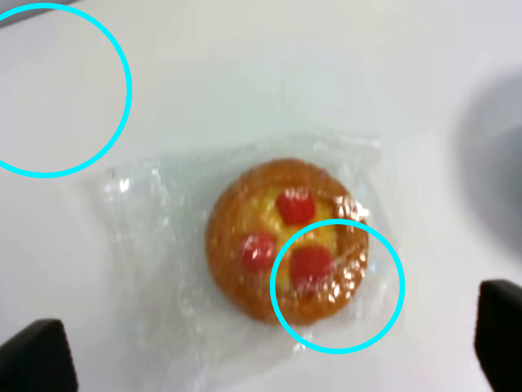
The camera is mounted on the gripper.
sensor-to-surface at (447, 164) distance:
24 cm
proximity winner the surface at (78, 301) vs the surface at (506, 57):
the surface at (78, 301)
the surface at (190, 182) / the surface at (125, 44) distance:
9 cm
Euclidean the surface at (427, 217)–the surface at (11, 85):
22 cm
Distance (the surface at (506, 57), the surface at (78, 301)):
25 cm
